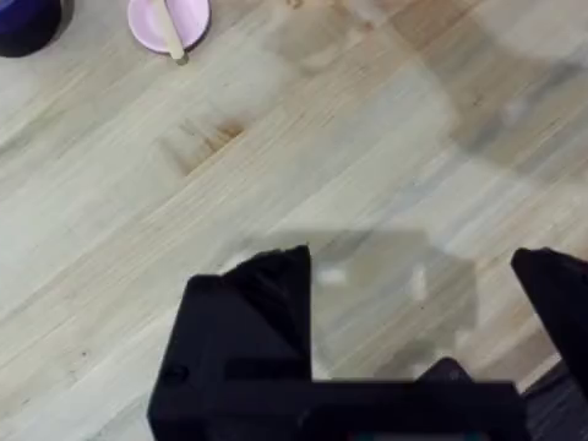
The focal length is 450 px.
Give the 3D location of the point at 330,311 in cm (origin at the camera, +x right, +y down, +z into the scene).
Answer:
(3.5, 8.6, 42.1)

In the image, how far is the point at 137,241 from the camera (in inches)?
17.05

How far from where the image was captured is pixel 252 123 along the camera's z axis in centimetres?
43.9

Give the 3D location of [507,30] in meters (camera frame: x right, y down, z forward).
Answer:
(0.213, -0.190, 0.438)

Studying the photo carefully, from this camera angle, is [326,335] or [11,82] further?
[11,82]

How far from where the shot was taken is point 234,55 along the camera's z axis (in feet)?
1.464

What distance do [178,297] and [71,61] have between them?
0.839 ft

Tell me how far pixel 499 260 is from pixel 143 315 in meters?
0.341

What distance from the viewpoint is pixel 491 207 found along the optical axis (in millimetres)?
423

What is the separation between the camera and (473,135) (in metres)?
0.430

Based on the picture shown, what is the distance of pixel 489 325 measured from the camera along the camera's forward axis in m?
0.414

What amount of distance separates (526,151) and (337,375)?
282 millimetres

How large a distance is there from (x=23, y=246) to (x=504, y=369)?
0.470m

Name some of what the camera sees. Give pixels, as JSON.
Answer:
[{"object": "plate", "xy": [150, 15]}]

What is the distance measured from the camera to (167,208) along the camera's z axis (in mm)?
435

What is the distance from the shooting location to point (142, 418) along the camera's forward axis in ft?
1.372

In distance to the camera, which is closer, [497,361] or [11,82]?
[497,361]
